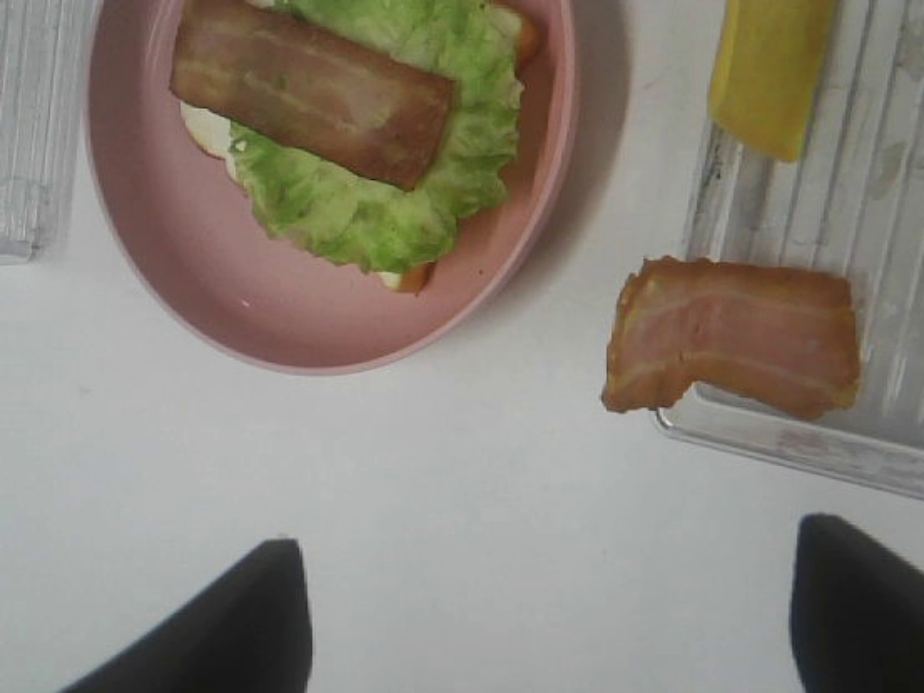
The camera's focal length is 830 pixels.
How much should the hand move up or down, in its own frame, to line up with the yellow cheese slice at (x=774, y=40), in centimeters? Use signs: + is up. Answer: 7.5
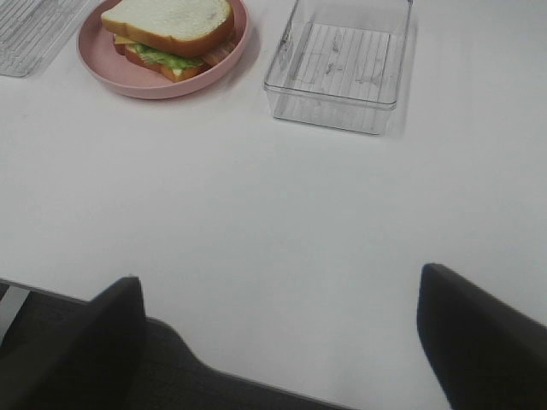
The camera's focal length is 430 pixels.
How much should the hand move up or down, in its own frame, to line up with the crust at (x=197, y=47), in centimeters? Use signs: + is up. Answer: 5.0
